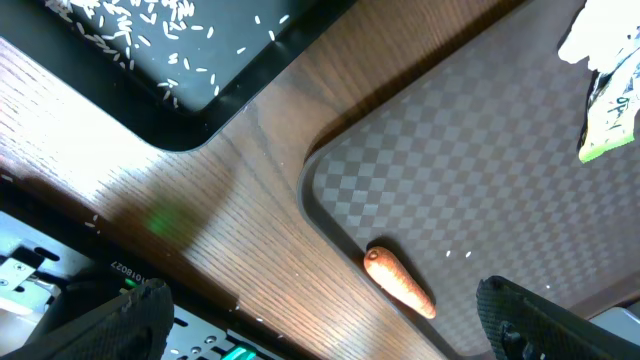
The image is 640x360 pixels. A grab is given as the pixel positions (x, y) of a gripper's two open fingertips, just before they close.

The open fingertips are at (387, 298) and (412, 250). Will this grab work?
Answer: Yes

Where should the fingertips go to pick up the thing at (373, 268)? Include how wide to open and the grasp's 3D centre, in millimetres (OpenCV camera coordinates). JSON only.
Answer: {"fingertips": [[384, 292], [421, 269]], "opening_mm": 44, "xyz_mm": [81, 101, 326]}

